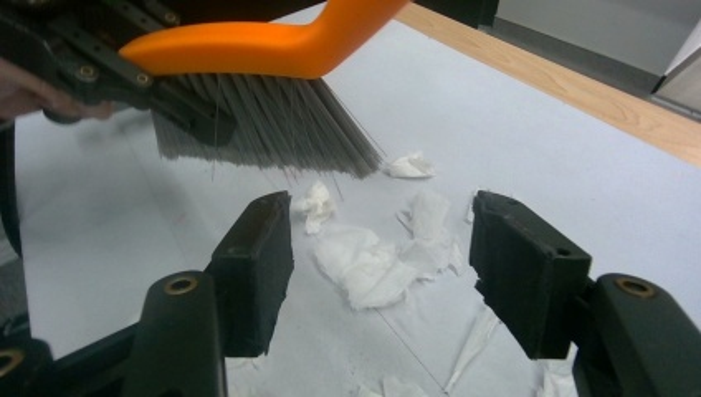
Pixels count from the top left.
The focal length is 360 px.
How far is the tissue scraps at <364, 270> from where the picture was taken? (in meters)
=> Roughly 0.249 m.
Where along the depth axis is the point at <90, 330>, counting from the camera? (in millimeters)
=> It's about 244 mm away.
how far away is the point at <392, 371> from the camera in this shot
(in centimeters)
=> Approximately 21.5 cm.
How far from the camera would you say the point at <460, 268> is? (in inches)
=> 10.0 in or so.
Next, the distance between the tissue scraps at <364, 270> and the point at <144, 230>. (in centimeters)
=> About 18.9 cm apart.
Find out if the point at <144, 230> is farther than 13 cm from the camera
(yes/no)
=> yes
